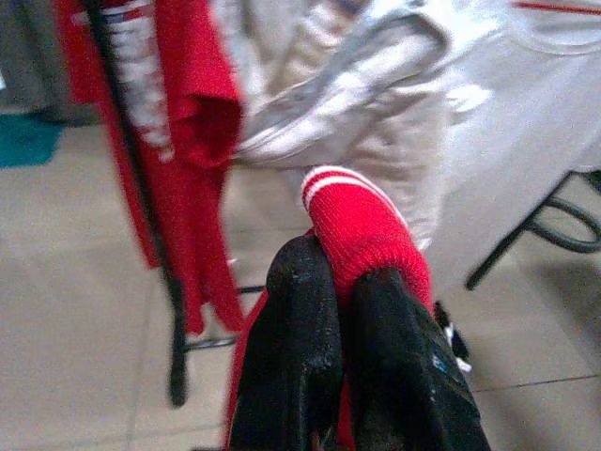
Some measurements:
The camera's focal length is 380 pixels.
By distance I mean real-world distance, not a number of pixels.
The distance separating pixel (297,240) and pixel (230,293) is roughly 54.6 cm.
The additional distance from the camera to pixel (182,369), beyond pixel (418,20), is 45.9 cm.
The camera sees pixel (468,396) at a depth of 5.9 cm.
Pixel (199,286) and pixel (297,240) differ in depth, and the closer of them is pixel (297,240).
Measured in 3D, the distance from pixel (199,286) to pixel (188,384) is 34.8 cm.
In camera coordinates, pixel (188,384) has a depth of 83.6 cm.
